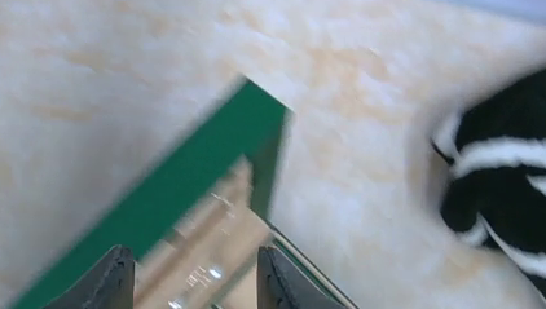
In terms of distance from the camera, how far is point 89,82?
0.465 meters

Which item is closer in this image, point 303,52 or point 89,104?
point 89,104

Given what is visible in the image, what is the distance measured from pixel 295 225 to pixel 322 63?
151mm

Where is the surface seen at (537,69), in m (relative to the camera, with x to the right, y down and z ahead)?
(0.250, -0.081, 0.580)

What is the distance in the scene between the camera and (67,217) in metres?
0.433

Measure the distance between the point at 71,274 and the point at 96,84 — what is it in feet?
0.908

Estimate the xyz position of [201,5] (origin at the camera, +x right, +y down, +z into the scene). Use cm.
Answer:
(-6.7, -13.4, 50.8)

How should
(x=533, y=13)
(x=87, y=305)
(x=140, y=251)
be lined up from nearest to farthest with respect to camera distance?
(x=87, y=305)
(x=140, y=251)
(x=533, y=13)

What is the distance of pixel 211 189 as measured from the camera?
24.4 cm

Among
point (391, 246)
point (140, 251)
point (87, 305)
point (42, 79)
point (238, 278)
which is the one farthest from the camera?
point (391, 246)

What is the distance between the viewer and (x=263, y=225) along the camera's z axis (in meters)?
0.429

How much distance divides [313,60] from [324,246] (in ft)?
0.553

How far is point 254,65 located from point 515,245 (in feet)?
0.851

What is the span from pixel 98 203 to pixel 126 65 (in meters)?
0.123

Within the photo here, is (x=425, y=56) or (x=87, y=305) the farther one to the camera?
(x=425, y=56)

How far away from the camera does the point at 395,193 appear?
0.512 m

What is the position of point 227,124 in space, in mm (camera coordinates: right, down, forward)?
(-22, -13, 255)

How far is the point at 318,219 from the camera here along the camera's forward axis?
1.601 feet

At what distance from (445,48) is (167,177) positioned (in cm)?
39.5

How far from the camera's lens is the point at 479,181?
0.464m

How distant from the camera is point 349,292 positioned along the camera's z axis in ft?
1.574

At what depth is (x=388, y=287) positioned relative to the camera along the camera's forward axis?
1.606ft

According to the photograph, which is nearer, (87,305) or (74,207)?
(87,305)
